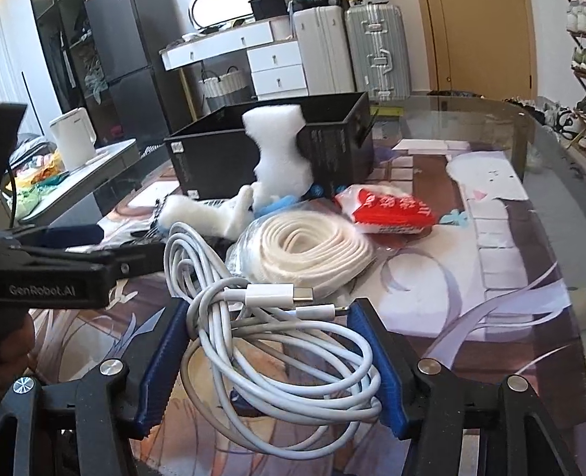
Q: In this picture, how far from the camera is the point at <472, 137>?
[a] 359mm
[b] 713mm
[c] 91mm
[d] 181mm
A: a
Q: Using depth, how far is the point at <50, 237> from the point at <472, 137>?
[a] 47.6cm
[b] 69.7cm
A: a
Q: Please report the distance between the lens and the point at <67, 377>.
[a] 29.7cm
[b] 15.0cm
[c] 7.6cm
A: b
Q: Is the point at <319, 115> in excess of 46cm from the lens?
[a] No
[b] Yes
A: a
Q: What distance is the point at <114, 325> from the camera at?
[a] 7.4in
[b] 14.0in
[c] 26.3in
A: a
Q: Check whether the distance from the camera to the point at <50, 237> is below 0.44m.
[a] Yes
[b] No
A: a
